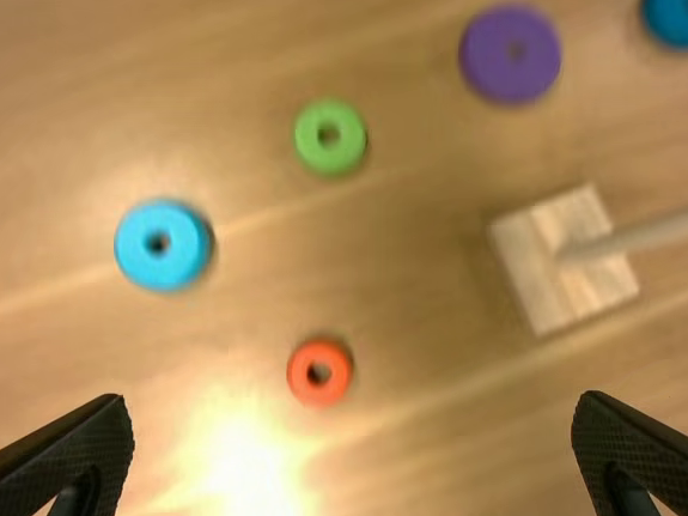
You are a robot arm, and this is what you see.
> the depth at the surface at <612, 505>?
From the lens, the surface at <612, 505> is about 7.0 centimeters away.
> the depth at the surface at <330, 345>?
From the lens, the surface at <330, 345> is about 31.6 centimeters away.
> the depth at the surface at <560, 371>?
From the lens, the surface at <560, 371> is about 33.3 centimeters away.
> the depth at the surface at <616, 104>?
From the lens, the surface at <616, 104> is about 36.4 centimeters away.
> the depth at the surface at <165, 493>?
From the lens, the surface at <165, 493> is about 31.1 centimeters away.
